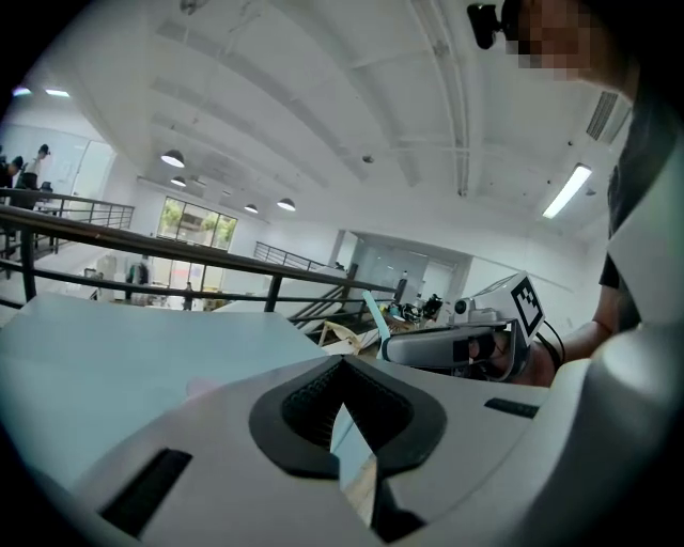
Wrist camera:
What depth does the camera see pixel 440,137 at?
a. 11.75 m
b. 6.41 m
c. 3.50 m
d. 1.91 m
d

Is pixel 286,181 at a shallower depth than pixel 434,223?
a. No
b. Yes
a

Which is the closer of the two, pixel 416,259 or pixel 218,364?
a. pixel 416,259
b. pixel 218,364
b

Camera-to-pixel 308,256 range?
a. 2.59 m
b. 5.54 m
b

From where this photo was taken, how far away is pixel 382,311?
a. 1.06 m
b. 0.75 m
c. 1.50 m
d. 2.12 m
d

